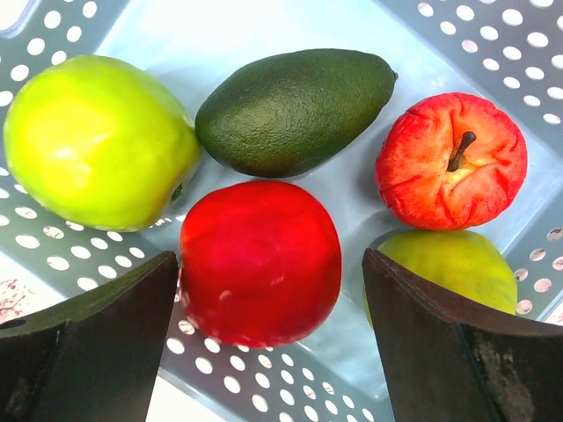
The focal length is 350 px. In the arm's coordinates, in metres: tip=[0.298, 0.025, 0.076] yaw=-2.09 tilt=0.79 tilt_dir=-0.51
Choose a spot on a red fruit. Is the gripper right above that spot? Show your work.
Red fruit: pixel (259, 264)
Spot straight below the gripper: (269, 258)
Offset right in the picture ≈ -0.002 m
Offset up in the picture ≈ 0.002 m
Picture right, in the arm's axes = (cos(yaw), sin(yaw)) = (cos(-2.09), sin(-2.09)) = (-0.496, -0.868)
Picture up, in the arm's axes = (-sin(yaw), cos(yaw)) = (0.868, -0.496)
Move = offset right × picture right + offset up × picture up = -0.002 × (-0.496, -0.868) + 0.002 × (0.868, -0.496) = (0.003, 0.001) m
New position = tip + move = (0.298, 0.025) + (0.003, 0.001) = (0.301, 0.026) m
Length of the move = √(0.003² + 0.001²) = 0.003 m
Lined up (within 0.02 m)? 0.003 < 0.02, so yes
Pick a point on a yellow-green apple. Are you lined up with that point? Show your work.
Yellow-green apple: pixel (97, 141)
Spot straight below the gripper: (269, 258)
Offset right in the picture ≈ -0.064 m
Offset up in the picture ≈ 0.049 m
Picture right, in the arm's axes = (cos(yaw), sin(yaw)) = (cos(-2.09), sin(-2.09)) = (-0.496, -0.868)
Picture up, in the arm's axes = (-sin(yaw), cos(yaw)) = (0.868, -0.496)
Move = offset right × picture right + offset up × picture up = -0.064 × (-0.496, -0.868) + 0.049 × (0.868, -0.496) = (0.074, 0.031) m
New position = tip + move = (0.298, 0.025) + (0.074, 0.031) = (0.372, 0.056) m
Length of the move = √(0.074² + 0.031²) = 0.080 m
Lined up (within 0.02 m)? 0.080 ≥ 0.02, so no
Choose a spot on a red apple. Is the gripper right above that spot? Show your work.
Red apple: pixel (450, 158)
Spot straight below the gripper: (269, 258)
Offset right in the picture ≈ 0.076 m
Offset up in the picture ≈ 0.042 m
Picture right, in the arm's axes = (cos(yaw), sin(yaw)) = (cos(-2.09), sin(-2.09)) = (-0.496, -0.868)
Picture up, in the arm's axes = (-sin(yaw), cos(yaw)) = (0.868, -0.496)
Move = offset right × picture right + offset up × picture up = 0.076 × (-0.496, -0.868) + 0.042 × (0.868, -0.496) = (-0.001, -0.087) m
New position = tip + move = (0.298, 0.025) + (-0.001, -0.087) = (0.297, -0.062) m
Length of the move = √((-0.001)² + (-0.087)²) = 0.087 m
Lined up (within 0.02 m)? 0.087 ≥ 0.02, so no
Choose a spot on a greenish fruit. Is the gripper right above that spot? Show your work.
Greenish fruit: pixel (453, 268)
Spot straight below the gripper: (269, 258)
Offset right in the picture ≈ 0.080 m
Offset up in the picture ≈ -0.006 m
Picture right, in the arm's axes = (cos(yaw), sin(yaw)) = (cos(-2.09), sin(-2.09)) = (-0.496, -0.868)
Picture up, in the arm's axes = (-sin(yaw), cos(yaw)) = (0.868, -0.496)
Move = offset right × picture right + offset up × picture up = 0.080 × (-0.496, -0.868) + (-0.006) × (0.868, -0.496) = (-0.045, -0.066) m
New position = tip + move = (0.298, 0.025) + (-0.045, -0.066) = (0.253, -0.041) m
Length of the move = √((-0.045)² + (-0.066)²) = 0.080 m
Lined up (within 0.02 m)? 0.080 ≥ 0.02, so no
